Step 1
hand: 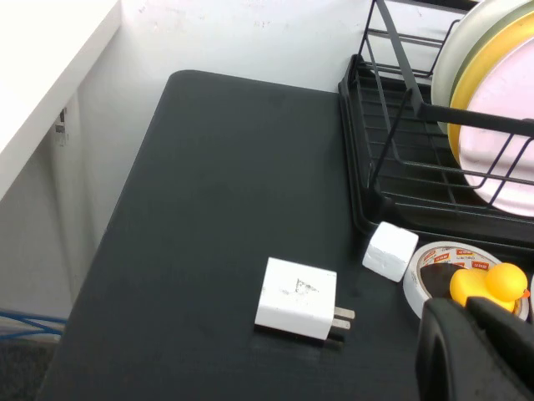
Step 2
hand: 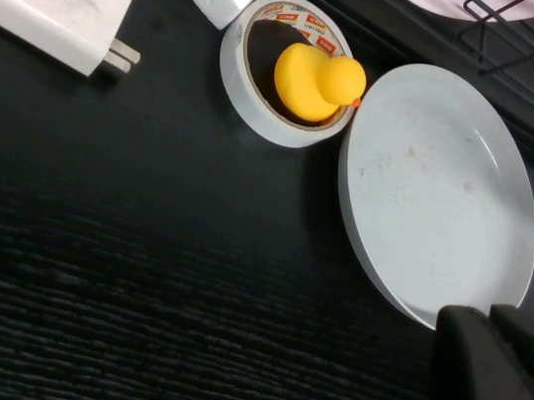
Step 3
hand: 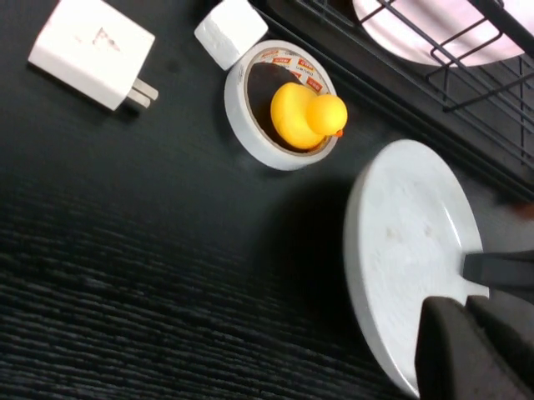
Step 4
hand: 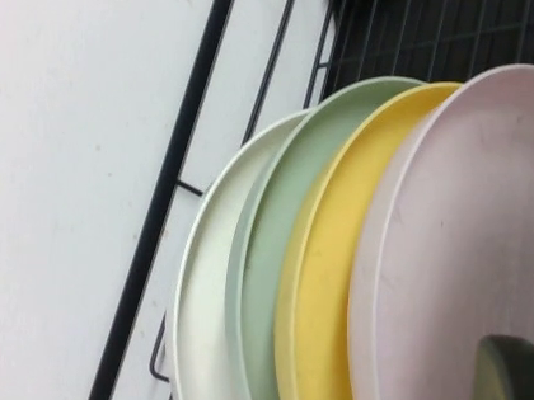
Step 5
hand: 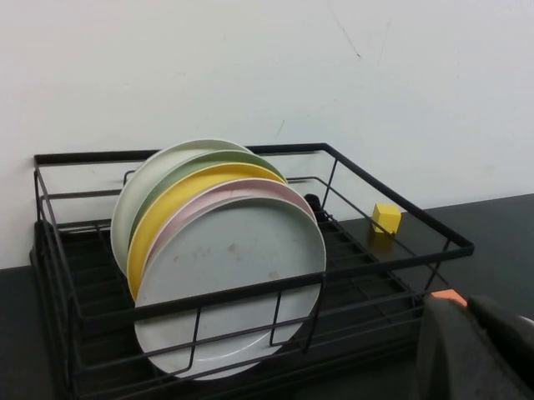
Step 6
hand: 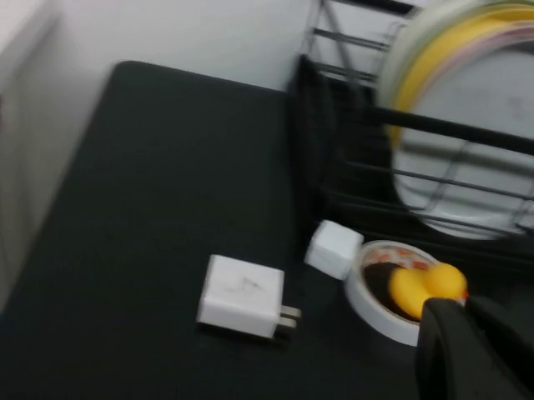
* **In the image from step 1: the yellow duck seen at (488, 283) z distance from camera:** 39.1 centimeters.
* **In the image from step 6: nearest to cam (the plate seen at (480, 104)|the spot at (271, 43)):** The plate seen at (480, 104).
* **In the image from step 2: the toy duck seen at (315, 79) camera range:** 36.2 centimeters.
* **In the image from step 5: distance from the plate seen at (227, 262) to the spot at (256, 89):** 29.2 centimeters.
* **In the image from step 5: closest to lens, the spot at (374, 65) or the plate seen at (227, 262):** The plate seen at (227, 262).
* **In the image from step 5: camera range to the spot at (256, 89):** 69.3 centimeters.
